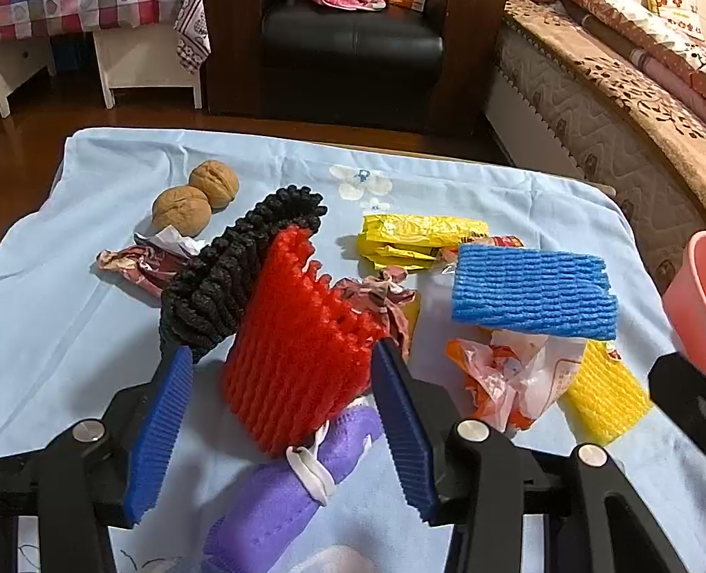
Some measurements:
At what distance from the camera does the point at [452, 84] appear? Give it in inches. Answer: Close to 47.2 in.
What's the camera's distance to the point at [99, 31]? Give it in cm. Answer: Roughly 102.7 cm.
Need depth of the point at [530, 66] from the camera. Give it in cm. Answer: Roughly 98.7 cm from the viewpoint.
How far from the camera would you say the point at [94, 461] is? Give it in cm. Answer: 6.5 cm from the camera.
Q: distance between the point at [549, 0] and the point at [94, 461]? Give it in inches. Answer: Roughly 67.9 in in a straight line.
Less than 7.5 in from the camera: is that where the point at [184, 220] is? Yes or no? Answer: no
